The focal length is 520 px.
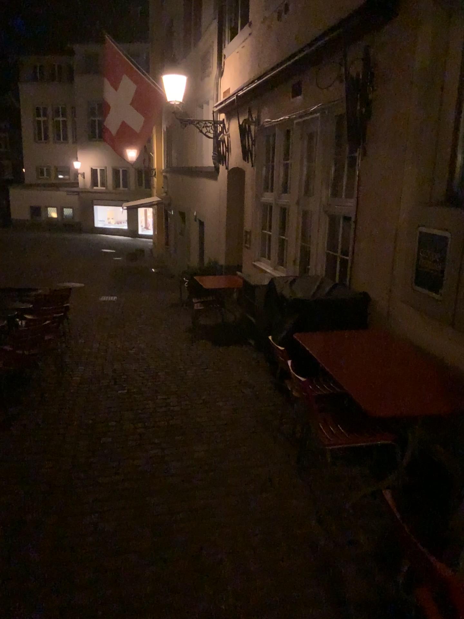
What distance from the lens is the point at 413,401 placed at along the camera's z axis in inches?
105

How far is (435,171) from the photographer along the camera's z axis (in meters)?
3.46

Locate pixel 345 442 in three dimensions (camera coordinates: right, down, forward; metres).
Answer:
(0.60, 0.74, 2.72)

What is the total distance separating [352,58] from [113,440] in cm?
379

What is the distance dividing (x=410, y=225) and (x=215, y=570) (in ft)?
8.61

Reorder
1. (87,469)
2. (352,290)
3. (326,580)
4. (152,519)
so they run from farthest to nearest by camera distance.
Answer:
1. (352,290)
2. (87,469)
3. (152,519)
4. (326,580)

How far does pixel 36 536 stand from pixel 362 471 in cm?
195

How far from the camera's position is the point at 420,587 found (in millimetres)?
1476

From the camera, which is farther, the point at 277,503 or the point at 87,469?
the point at 87,469

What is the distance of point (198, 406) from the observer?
4516mm

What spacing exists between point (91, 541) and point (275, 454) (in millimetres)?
1405

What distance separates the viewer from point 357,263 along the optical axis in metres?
4.77

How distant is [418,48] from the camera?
3.59m

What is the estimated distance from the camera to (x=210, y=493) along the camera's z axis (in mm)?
3029

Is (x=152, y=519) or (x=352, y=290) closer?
(x=152, y=519)

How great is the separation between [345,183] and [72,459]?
3.38m

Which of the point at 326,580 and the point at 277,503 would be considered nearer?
the point at 326,580

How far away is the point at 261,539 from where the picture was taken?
8.44 feet

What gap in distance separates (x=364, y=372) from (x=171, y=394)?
2.27m

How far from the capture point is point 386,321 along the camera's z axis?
4.25 meters

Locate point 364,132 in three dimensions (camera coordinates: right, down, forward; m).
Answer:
(1.16, -1.47, 4.46)

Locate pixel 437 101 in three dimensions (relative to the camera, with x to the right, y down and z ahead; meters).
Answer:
(1.36, -1.33, 3.40)

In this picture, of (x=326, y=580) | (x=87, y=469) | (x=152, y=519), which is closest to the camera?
(x=326, y=580)
